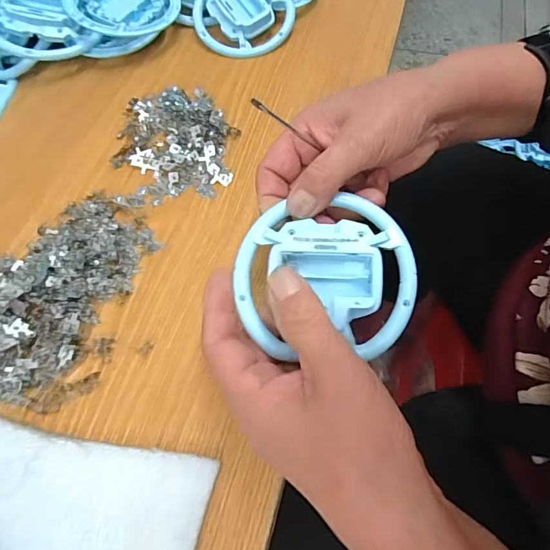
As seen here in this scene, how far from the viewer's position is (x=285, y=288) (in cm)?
22.2

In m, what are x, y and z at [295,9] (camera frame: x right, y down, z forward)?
(0.023, -0.292, 0.442)

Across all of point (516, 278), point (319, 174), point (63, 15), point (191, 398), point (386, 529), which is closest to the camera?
point (386, 529)

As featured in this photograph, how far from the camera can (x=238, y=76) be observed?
42.4cm

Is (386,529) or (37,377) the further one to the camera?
(37,377)

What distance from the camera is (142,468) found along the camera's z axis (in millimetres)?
282

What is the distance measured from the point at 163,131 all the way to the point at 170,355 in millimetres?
202

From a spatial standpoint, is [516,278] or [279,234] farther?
[516,278]

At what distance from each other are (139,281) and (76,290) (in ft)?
0.134

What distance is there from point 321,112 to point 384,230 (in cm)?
8.4

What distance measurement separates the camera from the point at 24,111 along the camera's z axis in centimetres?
44.7

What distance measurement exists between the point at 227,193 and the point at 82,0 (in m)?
0.264

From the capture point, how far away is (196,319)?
321 mm

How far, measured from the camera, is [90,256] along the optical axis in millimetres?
342

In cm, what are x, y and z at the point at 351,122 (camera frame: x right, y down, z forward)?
(4.5, -9.1, 24.4)

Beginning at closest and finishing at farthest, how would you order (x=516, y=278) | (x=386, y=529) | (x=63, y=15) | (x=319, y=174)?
1. (x=386, y=529)
2. (x=319, y=174)
3. (x=516, y=278)
4. (x=63, y=15)

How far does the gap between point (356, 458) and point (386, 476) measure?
0.045 feet

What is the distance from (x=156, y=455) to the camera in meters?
0.284

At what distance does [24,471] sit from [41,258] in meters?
0.137

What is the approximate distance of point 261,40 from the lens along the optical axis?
0.443 metres

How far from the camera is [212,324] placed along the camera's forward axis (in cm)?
25.3

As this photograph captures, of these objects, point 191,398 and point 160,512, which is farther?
point 191,398

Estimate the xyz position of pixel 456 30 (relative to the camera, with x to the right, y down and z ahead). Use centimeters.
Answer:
(69.4, -93.4, 146.6)
